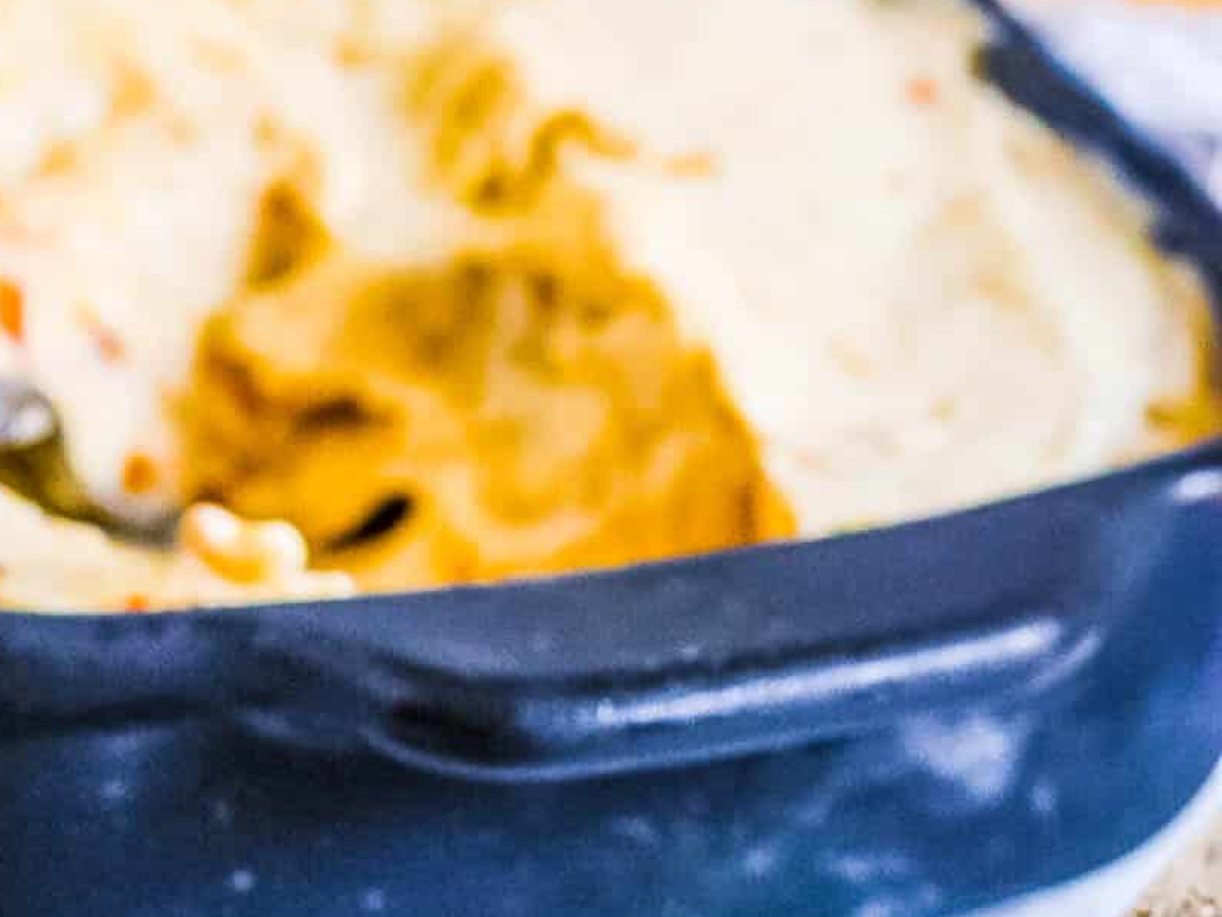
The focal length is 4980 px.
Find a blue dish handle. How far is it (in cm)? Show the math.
Pixel: (727, 709)
Edges: (381, 753), (1094, 643)
Size in pixels = √((1094 - 381)² + (753 - 643)²) = 721 px
Actual size ≈ 8.3 cm
Distance from the camera = focal length × actual size / size in pixels = 4980 × 8.3 / 721 = 57.3 cm
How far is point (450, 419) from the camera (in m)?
0.677
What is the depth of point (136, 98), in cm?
70.5
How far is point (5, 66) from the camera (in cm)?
70.5
